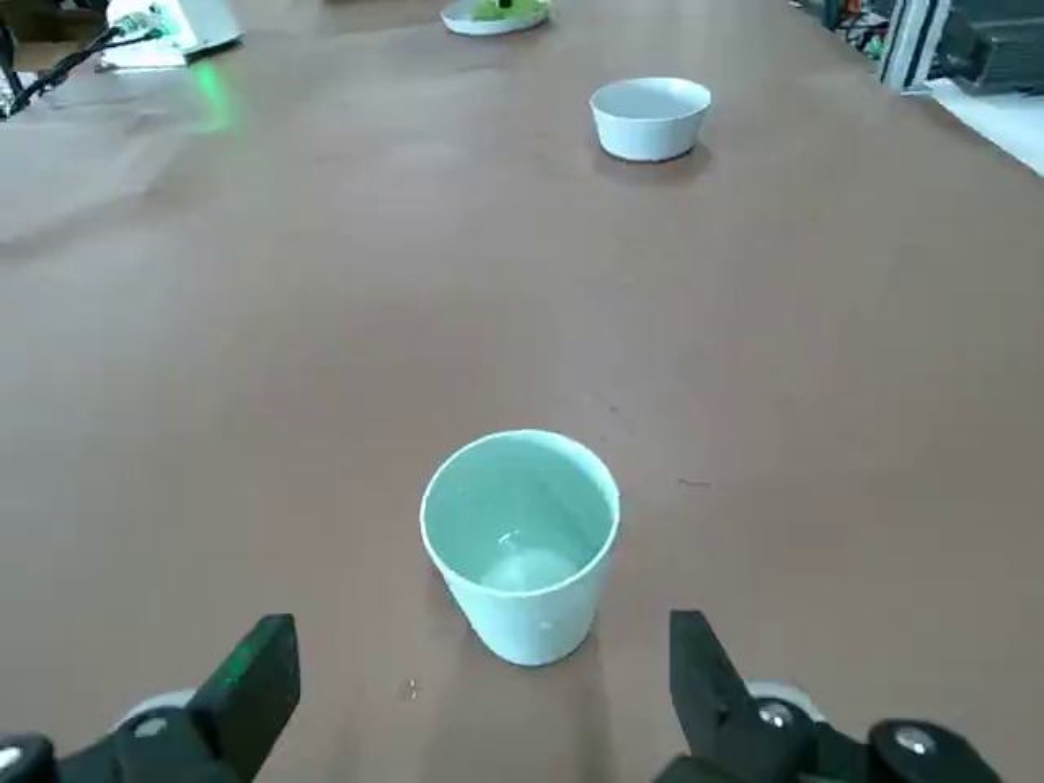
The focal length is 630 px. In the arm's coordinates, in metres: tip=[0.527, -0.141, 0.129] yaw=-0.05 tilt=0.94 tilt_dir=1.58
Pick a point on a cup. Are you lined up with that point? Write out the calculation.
Cup: pixel (519, 509)
Going straight down, the gripper lands at: (529, 779)
Gap right in the image ≈ -0.001 m
Gap up in the image ≈ 0.105 m
Image right, in the arm's axes = (cos(yaw), sin(yaw)) = (cos(-0.05), sin(-0.05)) = (0.999, -0.050)
Image up, in the arm's axes = (-sin(yaw), cos(yaw)) = (0.050, 0.999)
Move = gap right * image right + gap up * image up = -0.001 * (0.999, -0.050) + 0.105 * (0.050, 0.999) = (0.004, 0.105) m
Goal = tip + move = (0.527, -0.141) + (0.004, 0.105) = (0.531, -0.036) m
Length of the move = sqrt(0.004^2 + 0.105^2) = 0.105 m
Lined up (within 0.02 m)? 0.105 >= 0.02, so no
